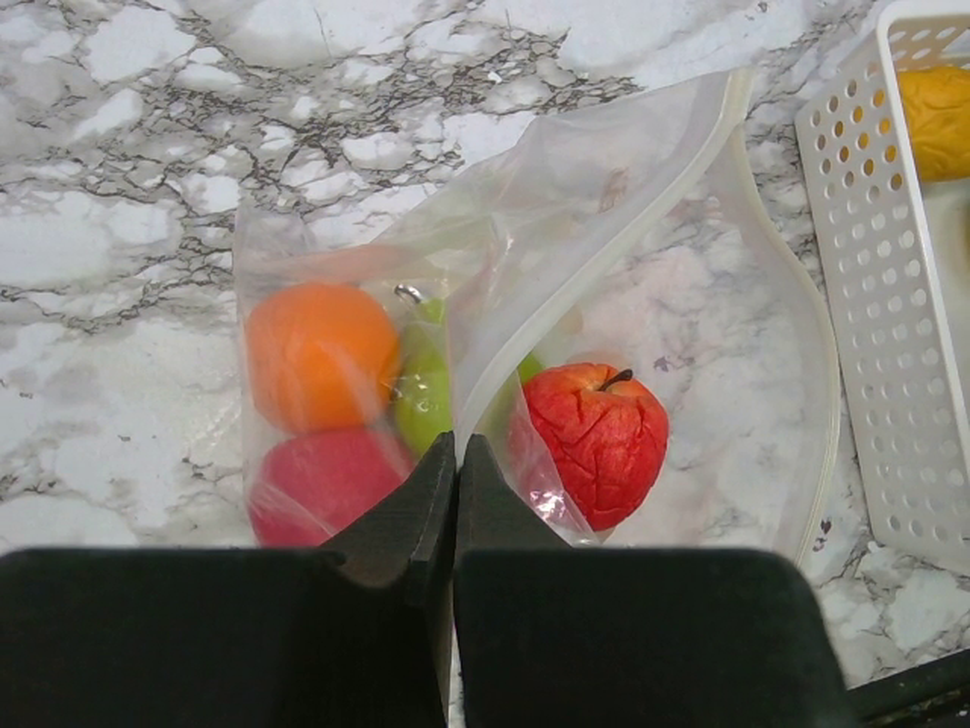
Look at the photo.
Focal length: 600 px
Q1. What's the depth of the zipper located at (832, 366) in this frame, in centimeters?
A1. ~35.9 cm

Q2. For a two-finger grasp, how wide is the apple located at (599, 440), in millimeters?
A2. ~49 mm

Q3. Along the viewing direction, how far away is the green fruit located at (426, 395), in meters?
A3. ~0.265 m

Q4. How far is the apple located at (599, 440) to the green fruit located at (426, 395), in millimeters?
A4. ~84 mm

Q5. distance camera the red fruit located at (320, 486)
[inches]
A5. ~9.9 in

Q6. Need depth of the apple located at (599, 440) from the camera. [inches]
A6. ~8.7 in

